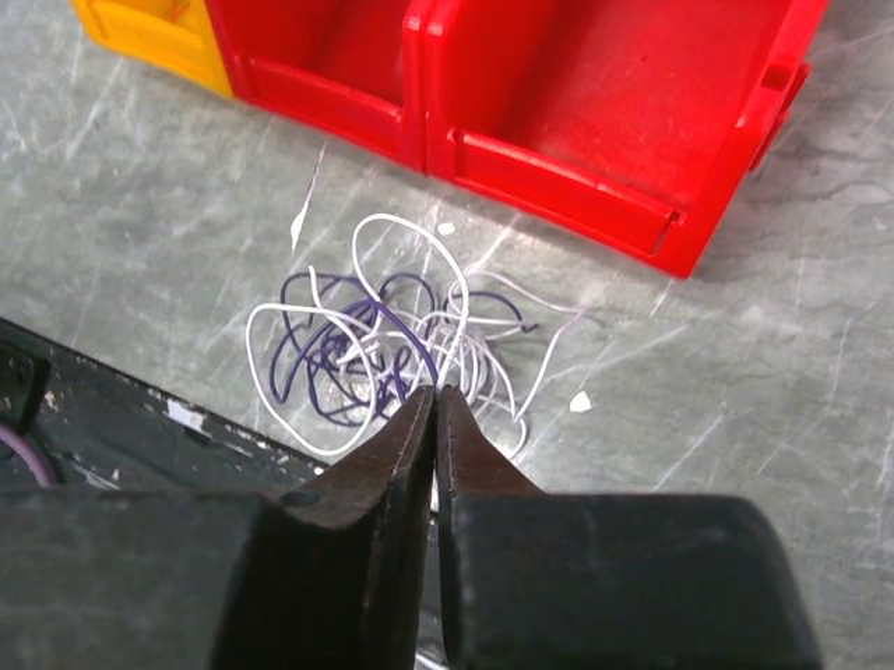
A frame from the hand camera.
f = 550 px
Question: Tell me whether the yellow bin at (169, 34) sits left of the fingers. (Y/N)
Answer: Y

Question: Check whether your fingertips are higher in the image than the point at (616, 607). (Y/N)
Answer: Y

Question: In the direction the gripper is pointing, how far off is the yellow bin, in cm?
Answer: about 21.9 centimetres

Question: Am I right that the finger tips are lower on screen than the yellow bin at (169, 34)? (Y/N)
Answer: Y

